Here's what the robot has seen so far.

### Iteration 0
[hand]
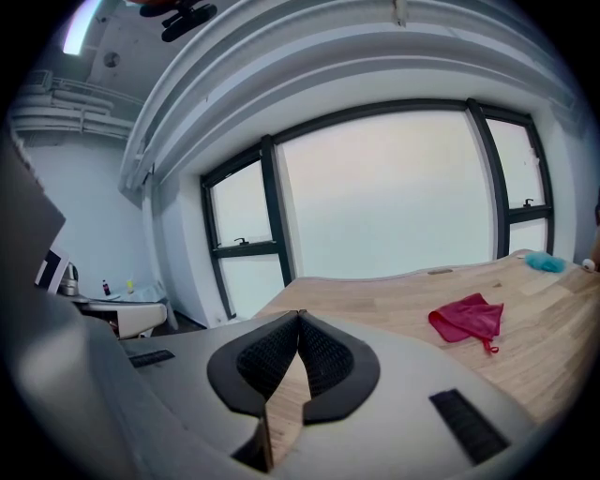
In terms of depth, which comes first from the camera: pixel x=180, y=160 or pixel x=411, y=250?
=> Pixel x=411, y=250
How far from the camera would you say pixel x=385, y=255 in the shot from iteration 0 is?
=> Approximately 0.839 m

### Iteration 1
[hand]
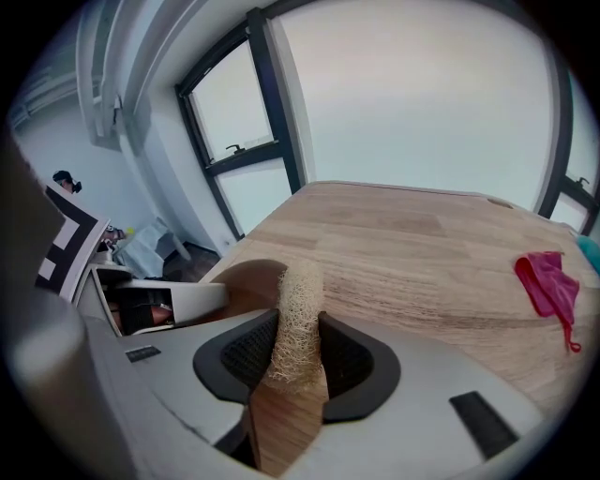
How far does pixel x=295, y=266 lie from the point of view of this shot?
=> Approximately 0.110 m
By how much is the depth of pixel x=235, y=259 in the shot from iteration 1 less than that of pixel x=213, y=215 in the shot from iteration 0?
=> 1.120 m

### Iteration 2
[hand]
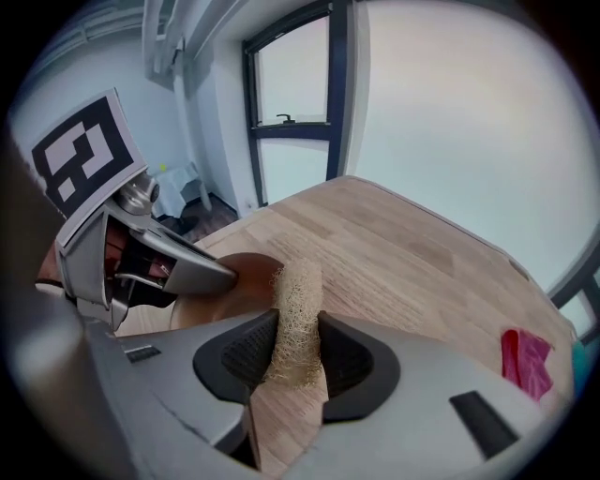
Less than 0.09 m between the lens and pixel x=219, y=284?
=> No
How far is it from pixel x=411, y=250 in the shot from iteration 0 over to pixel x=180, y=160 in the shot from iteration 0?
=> Approximately 2.124 m
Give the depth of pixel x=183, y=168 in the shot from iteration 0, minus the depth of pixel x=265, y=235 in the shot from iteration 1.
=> 0.761 m
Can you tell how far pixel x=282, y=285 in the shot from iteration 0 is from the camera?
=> Approximately 1.115 m
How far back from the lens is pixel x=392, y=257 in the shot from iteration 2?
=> Approximately 0.193 m
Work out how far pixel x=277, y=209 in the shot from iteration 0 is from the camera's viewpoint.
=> Approximately 0.972 m
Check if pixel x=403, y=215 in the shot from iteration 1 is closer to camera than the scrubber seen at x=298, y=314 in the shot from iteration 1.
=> No
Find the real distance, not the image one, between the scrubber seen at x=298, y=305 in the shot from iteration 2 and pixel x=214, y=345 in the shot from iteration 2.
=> Approximately 0.060 m
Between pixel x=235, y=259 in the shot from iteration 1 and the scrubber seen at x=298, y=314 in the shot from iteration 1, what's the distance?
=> Approximately 0.179 m
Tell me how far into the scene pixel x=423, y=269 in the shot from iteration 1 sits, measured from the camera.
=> Approximately 0.143 m
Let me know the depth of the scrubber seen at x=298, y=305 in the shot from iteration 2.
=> Approximately 0.095 m
